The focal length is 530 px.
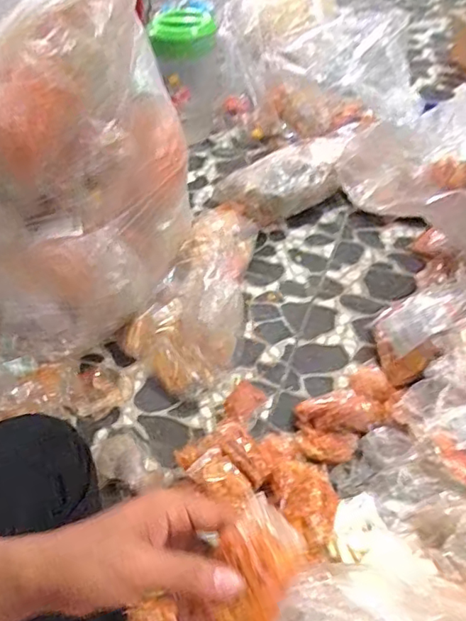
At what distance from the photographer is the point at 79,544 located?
31.3 cm

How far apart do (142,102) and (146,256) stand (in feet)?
0.746

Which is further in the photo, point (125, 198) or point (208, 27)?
point (208, 27)

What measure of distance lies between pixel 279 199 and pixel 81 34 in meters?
0.550

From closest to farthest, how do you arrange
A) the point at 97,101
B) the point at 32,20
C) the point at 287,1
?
the point at 32,20
the point at 97,101
the point at 287,1

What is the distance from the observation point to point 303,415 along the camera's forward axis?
2.552 feet

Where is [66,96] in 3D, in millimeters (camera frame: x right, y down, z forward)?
(-201, -253, 623)

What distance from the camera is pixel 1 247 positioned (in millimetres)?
748

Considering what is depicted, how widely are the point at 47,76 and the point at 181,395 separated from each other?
47.3cm

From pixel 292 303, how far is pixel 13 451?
58.4cm

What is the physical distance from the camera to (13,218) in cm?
70.8

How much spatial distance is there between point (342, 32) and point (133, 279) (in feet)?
2.836

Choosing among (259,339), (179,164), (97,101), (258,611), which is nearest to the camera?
(258,611)

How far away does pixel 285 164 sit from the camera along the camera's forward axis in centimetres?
112.1

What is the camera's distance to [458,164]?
0.817 meters

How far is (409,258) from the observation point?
108.8 centimetres

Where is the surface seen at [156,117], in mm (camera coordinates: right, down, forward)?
(-114, -272, 761)

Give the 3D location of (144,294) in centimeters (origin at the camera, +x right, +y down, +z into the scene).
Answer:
(-14.6, -2.4, 83.9)

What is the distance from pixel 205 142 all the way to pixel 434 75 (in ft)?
2.356

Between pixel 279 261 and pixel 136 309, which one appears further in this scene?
pixel 279 261

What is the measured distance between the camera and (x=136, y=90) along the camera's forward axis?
72.5 centimetres

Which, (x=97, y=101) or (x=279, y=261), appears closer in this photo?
(x=97, y=101)

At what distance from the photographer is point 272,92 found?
4.437 feet
